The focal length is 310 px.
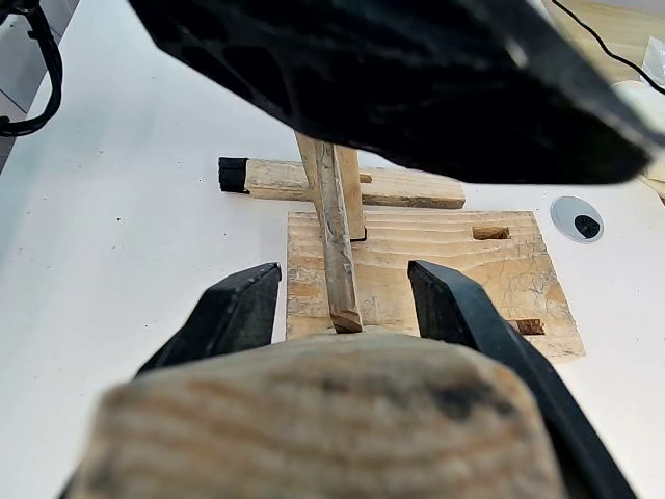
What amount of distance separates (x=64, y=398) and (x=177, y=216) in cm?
15.7

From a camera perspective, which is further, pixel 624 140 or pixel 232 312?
pixel 232 312

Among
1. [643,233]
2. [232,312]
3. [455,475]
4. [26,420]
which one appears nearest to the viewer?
[455,475]

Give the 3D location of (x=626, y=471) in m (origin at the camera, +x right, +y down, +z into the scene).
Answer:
(0.202, 0.148, 0.215)

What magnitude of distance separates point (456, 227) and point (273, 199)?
16.4 cm

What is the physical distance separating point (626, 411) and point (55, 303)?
0.443m

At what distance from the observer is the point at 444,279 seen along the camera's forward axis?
84 millimetres

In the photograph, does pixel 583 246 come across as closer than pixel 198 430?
No

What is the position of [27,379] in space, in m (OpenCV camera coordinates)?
(-0.222, 0.085, 0.222)

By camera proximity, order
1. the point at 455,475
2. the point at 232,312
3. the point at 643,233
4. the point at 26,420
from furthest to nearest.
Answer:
the point at 643,233
the point at 26,420
the point at 232,312
the point at 455,475

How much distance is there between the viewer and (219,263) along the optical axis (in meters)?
0.265

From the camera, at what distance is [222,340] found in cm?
6.9

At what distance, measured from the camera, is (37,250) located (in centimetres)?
26.3

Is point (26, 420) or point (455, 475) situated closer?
point (455, 475)

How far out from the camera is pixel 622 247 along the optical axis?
29.1 cm

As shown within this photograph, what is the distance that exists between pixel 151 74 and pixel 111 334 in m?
0.292

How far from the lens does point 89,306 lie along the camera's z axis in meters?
0.246

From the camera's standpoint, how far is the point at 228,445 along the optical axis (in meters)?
0.051

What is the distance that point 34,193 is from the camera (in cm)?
28.5

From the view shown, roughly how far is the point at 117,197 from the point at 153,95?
0.437 ft

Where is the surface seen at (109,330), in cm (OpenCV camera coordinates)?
(-17.3, 5.2, 23.9)

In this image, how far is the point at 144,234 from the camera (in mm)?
273

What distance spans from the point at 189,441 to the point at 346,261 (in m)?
0.069
